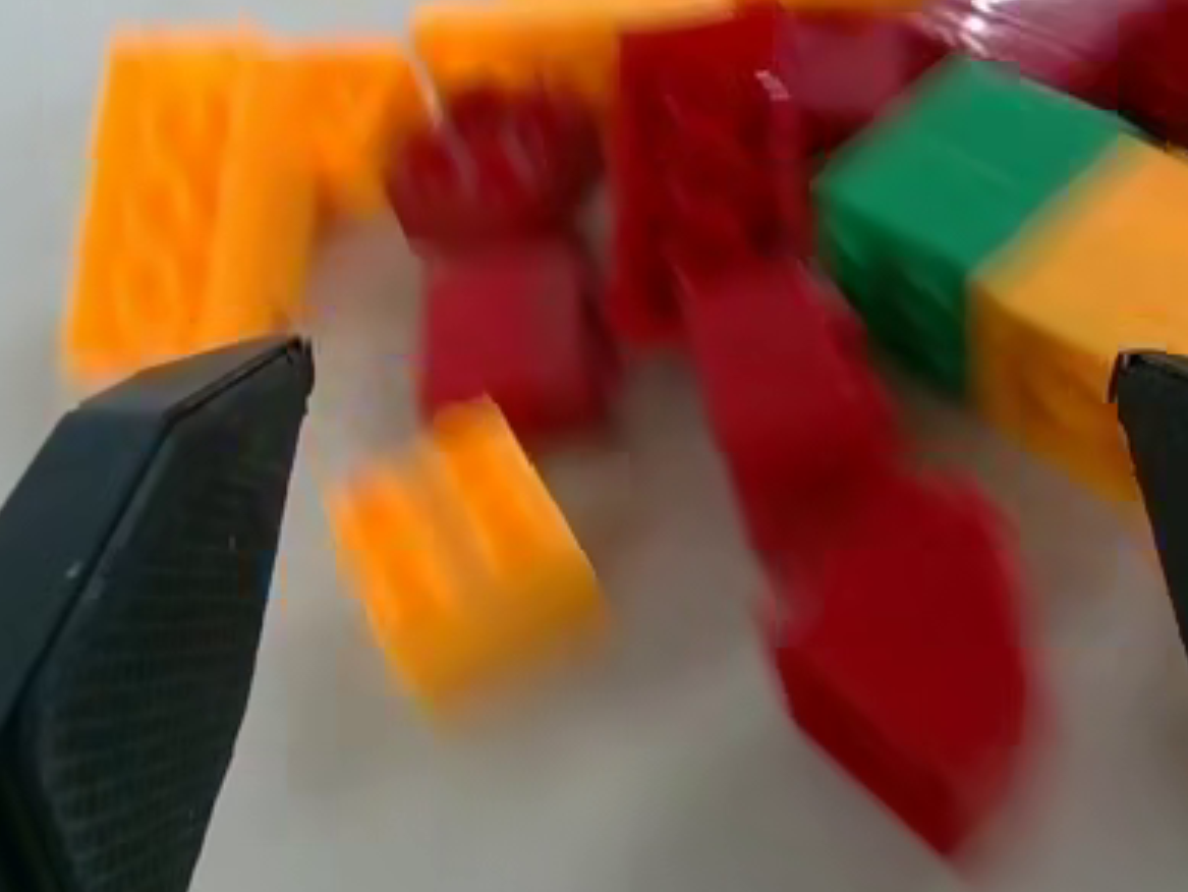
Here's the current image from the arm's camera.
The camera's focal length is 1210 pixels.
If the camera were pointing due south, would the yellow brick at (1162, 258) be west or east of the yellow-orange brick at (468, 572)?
west

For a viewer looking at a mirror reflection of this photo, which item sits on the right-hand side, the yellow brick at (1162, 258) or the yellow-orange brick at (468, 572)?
the yellow-orange brick

